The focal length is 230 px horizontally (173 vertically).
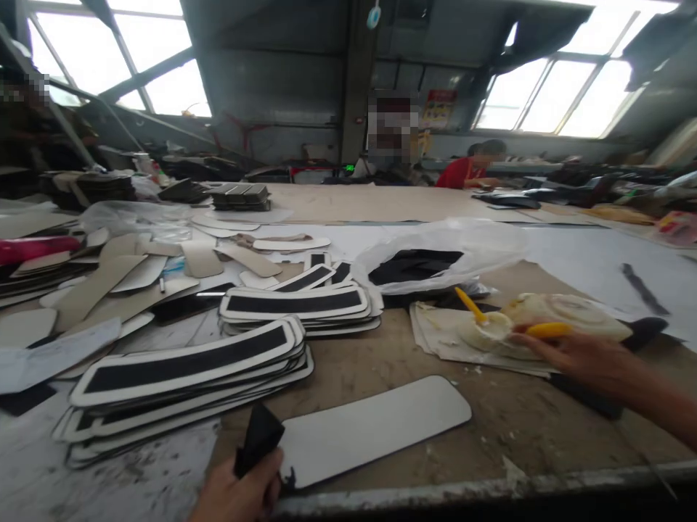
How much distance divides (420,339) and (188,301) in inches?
19.30

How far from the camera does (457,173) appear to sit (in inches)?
75.74

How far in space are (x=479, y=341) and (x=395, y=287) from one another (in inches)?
7.26

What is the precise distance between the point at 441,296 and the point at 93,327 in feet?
2.261

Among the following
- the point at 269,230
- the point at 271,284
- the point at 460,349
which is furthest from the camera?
the point at 269,230

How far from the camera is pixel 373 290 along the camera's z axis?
43.3 centimetres

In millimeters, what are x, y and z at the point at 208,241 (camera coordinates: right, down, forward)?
(-466, -86, 736)

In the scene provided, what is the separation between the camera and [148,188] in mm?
1049

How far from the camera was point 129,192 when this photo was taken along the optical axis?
0.964 meters

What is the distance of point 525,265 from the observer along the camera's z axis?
0.756m

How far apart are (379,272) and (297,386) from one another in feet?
1.153

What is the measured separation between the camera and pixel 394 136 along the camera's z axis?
3921mm

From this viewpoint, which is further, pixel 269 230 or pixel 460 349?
pixel 269 230

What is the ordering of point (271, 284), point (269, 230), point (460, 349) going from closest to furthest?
1. point (460, 349)
2. point (271, 284)
3. point (269, 230)

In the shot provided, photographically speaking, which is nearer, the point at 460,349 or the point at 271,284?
the point at 460,349

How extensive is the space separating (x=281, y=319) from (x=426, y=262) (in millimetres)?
435

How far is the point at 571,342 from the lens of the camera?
0.245 meters

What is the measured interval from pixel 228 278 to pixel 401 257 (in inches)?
17.88

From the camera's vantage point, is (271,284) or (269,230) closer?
(271,284)

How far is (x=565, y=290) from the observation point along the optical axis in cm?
64.5

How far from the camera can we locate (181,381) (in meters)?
0.266

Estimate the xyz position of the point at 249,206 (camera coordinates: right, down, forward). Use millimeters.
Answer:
(-459, -336, 1033)

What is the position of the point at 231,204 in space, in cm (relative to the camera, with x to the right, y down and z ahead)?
(-53.0, -34.2, 100.8)
